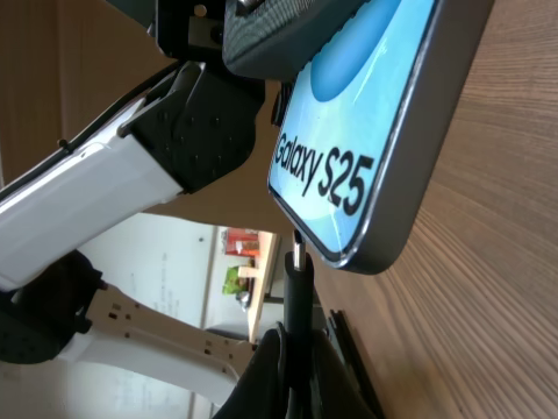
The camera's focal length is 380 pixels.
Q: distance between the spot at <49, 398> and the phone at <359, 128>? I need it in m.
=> About 3.315 m
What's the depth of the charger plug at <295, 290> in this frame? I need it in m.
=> About 0.091 m
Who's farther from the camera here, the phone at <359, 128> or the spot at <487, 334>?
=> The spot at <487, 334>
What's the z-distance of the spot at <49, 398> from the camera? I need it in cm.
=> About 265.8 cm
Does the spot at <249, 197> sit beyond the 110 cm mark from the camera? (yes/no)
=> No
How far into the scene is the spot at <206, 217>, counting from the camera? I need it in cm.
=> About 91.5 cm
